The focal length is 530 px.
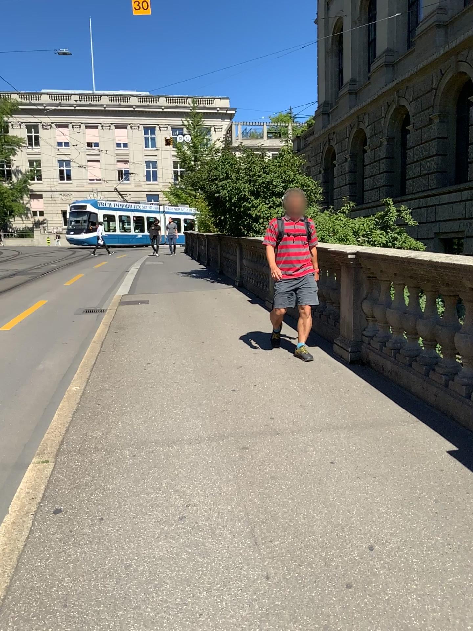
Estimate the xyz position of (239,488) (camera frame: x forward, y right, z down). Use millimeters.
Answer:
(2730, 8, 906)

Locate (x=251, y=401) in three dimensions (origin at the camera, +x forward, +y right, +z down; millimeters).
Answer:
(4008, 105, 672)

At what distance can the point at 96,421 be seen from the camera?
11.9ft

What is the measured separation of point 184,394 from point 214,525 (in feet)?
6.02

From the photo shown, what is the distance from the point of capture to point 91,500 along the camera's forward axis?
265 centimetres

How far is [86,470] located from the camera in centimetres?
296

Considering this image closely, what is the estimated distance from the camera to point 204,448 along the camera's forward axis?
322cm

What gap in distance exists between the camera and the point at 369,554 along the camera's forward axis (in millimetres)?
2152

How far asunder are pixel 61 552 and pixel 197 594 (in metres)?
0.66

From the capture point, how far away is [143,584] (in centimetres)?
203

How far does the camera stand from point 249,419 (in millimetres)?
3676

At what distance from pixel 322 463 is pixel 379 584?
99cm

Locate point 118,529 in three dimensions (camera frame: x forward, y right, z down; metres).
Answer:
(2.38, -0.54, 0.98)

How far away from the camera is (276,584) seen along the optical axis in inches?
78.9

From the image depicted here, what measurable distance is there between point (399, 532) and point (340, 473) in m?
0.56

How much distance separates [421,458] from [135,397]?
216 centimetres

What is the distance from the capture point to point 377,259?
4285 millimetres
